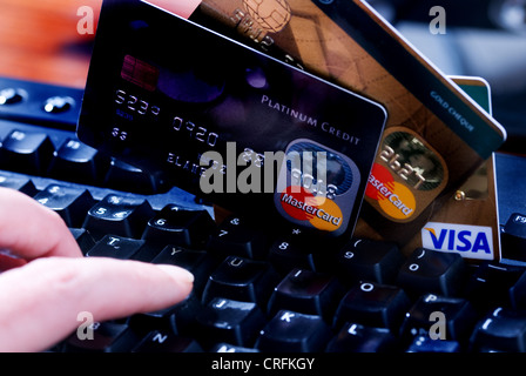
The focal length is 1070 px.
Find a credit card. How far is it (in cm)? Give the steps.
Location: (469, 203)
Endpoints: (462, 255), (483, 79)
Apparent span = √((483 − 462)² + (255 − 79)²) = 177 px
Actual span ≈ 5.1 cm
Depth = focal length × actual span ÷ apparent span = 1070 × 5.1 ÷ 177 = 30.8 cm
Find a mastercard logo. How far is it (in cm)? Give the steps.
Location: (311, 208)
Endpoints: (281, 194), (341, 223)
Apparent span = √((341 − 281)² + (223 − 194)²) = 67 px
Actual span ≈ 2.0 cm
Depth = focal length × actual span ÷ apparent span = 1070 × 2.0 ÷ 67 = 31.9 cm
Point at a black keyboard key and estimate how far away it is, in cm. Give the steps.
Location: (373, 306)
Endpoints: (337, 309), (410, 303)
Apparent span = √((410 − 337)² + (309 − 303)²) = 73 px
Actual span ≈ 2.0 cm
Depth = focal length × actual span ÷ apparent span = 1070 × 2.0 ÷ 73 = 29.3 cm
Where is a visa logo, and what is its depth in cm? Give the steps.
Location: (459, 240)
Endpoints: (422, 233), (492, 246)
Apparent span = √((492 − 422)² + (246 − 233)²) = 71 px
Actual span ≈ 2.1 cm
Depth = focal length × actual span ÷ apparent span = 1070 × 2.1 ÷ 71 = 31.6 cm
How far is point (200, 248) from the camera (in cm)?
32.3
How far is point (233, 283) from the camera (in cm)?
30.0
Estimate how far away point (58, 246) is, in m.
0.299
